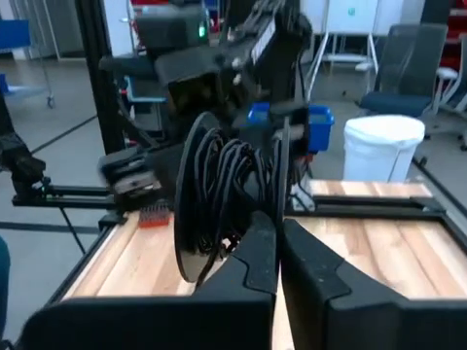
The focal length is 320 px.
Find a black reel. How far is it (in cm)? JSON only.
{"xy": [232, 179], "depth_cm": 12.8}
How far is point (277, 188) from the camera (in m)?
0.119
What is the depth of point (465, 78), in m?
3.040
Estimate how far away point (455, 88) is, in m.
2.874
